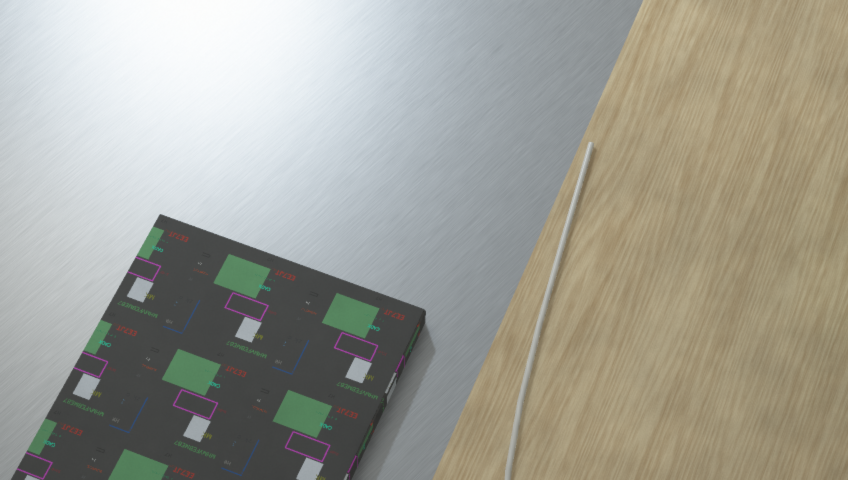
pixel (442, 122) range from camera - 4.4 ft.
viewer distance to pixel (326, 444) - 3.9 ft.
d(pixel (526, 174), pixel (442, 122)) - 0.2 ft.
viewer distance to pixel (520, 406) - 4.0 ft.
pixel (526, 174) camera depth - 4.3 ft.
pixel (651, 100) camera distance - 4.4 ft.
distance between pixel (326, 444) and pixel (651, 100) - 1.0 ft.
